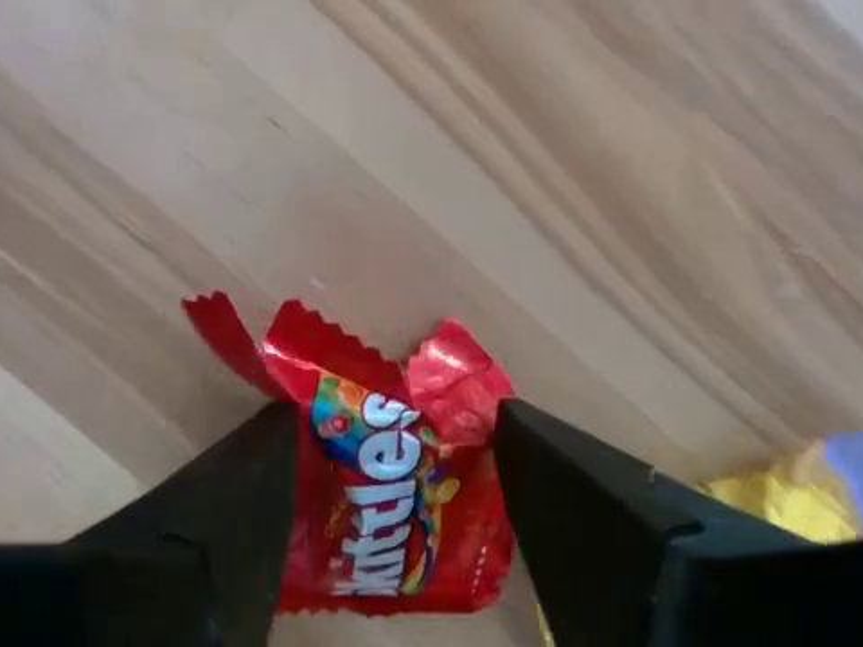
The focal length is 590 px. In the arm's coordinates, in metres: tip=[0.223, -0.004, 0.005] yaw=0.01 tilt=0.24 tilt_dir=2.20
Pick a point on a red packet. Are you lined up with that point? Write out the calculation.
Red packet: pixel (374, 484)
Where the gripper would land: (405, 422)
Error right in the picture ≈ -0.005 m
Error up in the picture ≈ -0.007 m
Picture right, in the arm's axes = (cos(yaw), sin(yaw)) = (cos(0.01), sin(0.01)) = (1.000, 0.010)
Picture up, in the arm's axes = (-sin(yaw), cos(yaw)) = (-0.010, 1.000)
Move = error right × picture right + error up × picture up = -0.005 × (1.000, 0.010) + (-0.007) × (-0.010, 1.000) = (-0.005, -0.007) m
Target = tip + move = (0.223, -0.004) + (-0.005, -0.007) = (0.218, -0.011) m
Length of the move = √((-0.005)² + (-0.007)²) = 0.009 m
Lined up (within 0.02 m)? 0.009 < 0.02, so yes
